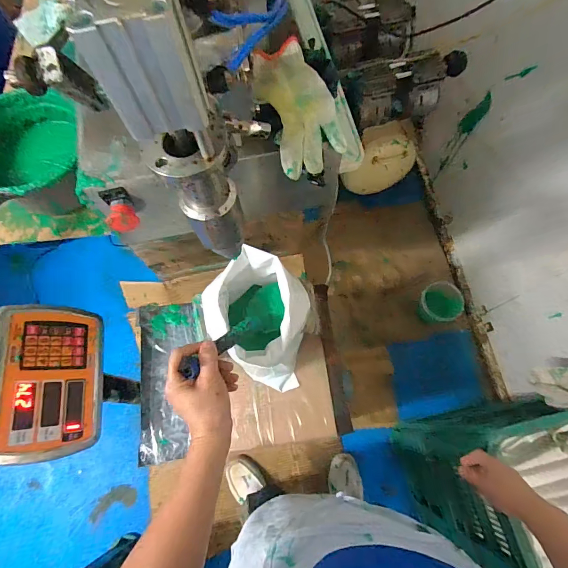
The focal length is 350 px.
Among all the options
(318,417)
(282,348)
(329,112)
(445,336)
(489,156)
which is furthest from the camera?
(445,336)

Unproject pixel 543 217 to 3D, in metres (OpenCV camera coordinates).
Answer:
(0.702, -0.180, 0.948)

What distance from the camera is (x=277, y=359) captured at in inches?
19.97

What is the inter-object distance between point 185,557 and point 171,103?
0.377m

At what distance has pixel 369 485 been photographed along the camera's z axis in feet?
3.614

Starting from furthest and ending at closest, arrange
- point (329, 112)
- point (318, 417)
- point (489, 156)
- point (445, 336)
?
point (445, 336), point (489, 156), point (318, 417), point (329, 112)

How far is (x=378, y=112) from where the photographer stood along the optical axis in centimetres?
106.9

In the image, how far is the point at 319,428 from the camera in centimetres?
67.6

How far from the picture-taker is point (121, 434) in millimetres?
1189

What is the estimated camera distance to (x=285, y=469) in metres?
1.110

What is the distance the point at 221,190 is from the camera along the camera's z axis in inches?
9.95

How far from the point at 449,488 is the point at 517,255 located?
27.78 inches

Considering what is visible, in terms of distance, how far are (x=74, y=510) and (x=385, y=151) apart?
5.059 feet

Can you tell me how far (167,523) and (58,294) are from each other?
119.4 cm

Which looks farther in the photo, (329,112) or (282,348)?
(282,348)

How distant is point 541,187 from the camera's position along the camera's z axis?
93.5cm

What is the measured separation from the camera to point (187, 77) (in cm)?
15.5

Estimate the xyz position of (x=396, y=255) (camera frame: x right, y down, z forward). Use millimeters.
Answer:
(433, -112, 1351)

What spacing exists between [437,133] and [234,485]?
4.682ft

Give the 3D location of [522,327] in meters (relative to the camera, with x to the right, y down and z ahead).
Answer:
(0.744, 0.134, 1.094)

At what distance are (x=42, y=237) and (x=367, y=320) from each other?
3.238 feet

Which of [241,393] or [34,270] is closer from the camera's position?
[241,393]
